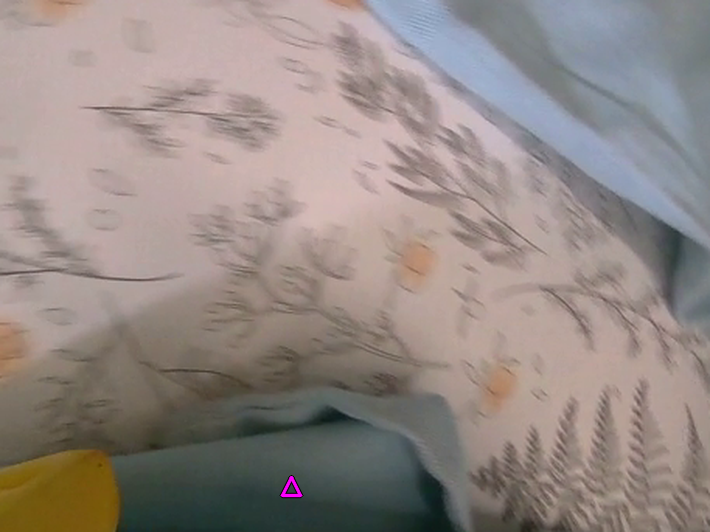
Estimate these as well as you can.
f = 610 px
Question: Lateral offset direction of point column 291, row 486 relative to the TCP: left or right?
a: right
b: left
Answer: b

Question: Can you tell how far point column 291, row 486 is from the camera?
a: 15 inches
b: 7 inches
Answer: b

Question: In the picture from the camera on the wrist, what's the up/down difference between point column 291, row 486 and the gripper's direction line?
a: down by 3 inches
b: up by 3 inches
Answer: a

